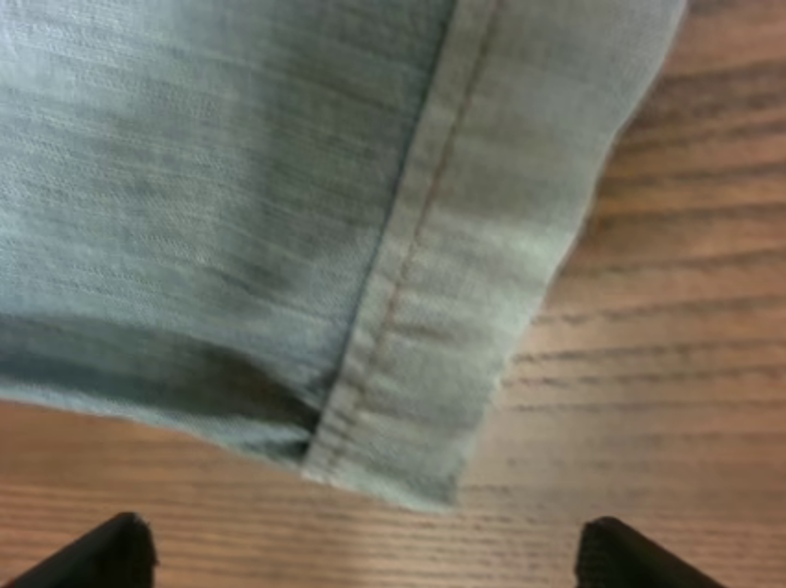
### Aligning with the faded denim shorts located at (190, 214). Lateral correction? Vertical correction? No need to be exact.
Left: 4 cm / up: 4 cm.

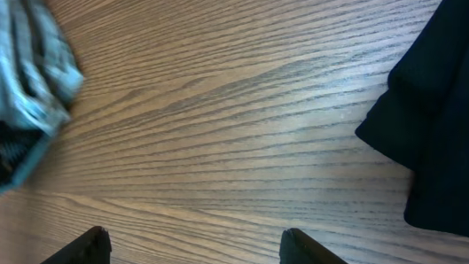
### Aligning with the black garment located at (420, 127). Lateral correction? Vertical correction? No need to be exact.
Right: 13 cm / up: 1 cm.

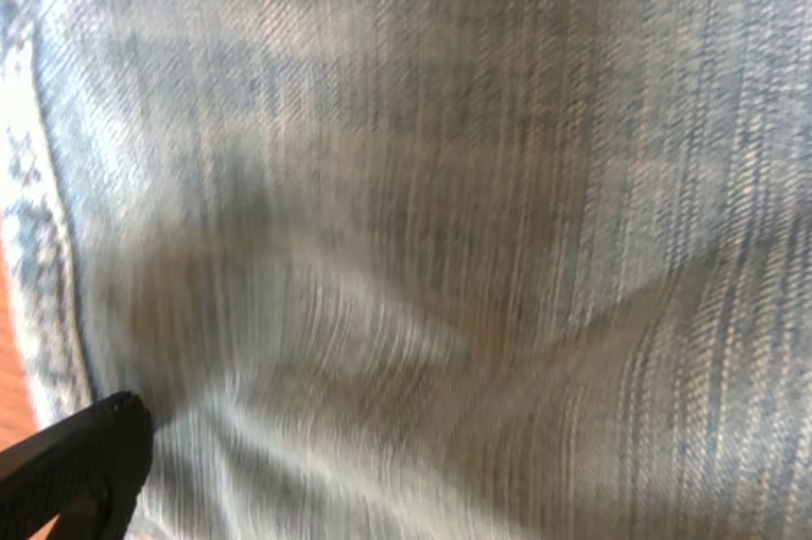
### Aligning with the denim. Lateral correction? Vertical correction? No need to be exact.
Right: 1 cm / up: 3 cm.

